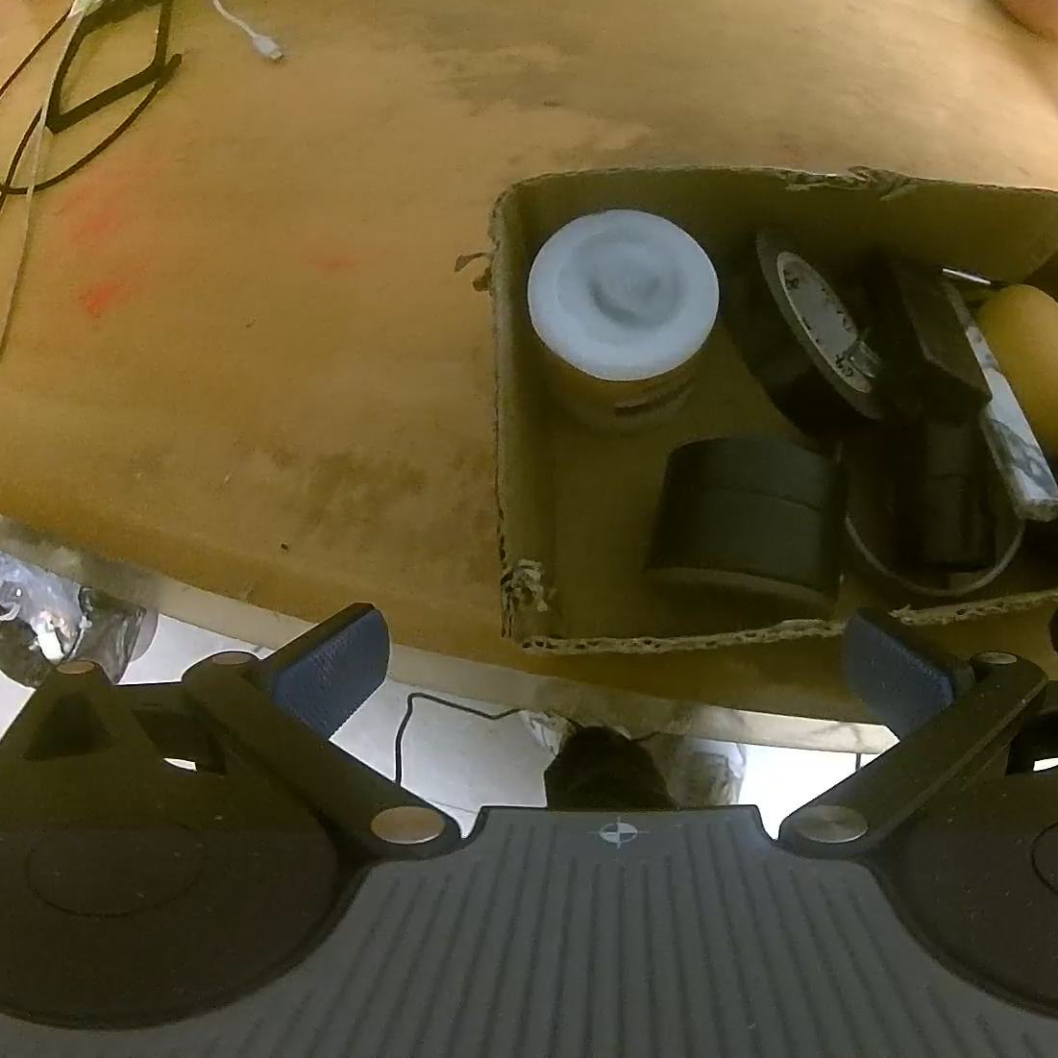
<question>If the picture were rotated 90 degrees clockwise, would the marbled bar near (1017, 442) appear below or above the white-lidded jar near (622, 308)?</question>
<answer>Below</answer>
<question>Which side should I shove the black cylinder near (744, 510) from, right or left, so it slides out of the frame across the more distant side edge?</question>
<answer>Right</answer>
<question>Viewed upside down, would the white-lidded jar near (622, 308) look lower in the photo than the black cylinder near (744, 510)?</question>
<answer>Yes</answer>
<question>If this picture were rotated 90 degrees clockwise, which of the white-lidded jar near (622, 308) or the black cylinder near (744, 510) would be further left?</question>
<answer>The black cylinder</answer>
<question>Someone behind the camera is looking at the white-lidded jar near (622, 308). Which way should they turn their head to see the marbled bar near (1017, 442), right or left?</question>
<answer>Right</answer>
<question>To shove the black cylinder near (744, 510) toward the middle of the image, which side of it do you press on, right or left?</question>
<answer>Right</answer>
